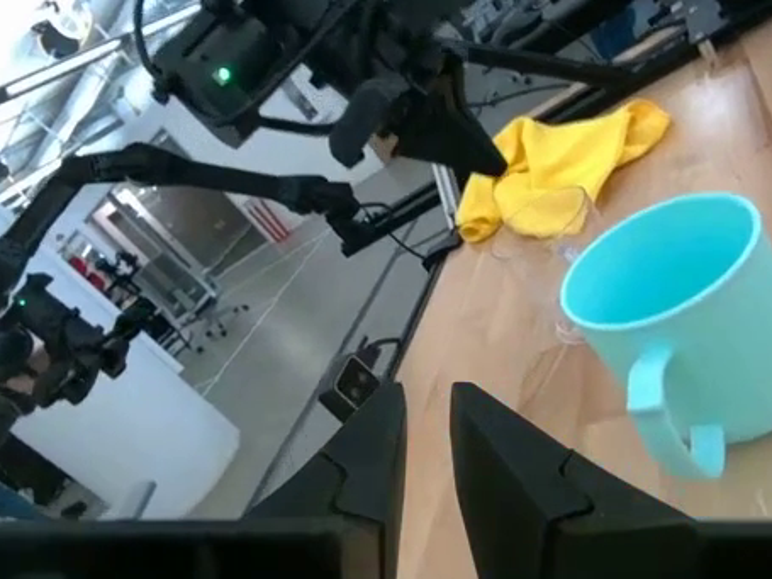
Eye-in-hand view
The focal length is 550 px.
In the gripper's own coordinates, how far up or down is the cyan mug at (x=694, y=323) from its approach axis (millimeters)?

23 millimeters down

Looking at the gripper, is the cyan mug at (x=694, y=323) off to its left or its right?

Right

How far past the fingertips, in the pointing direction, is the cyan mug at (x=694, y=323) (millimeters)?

99 millimeters

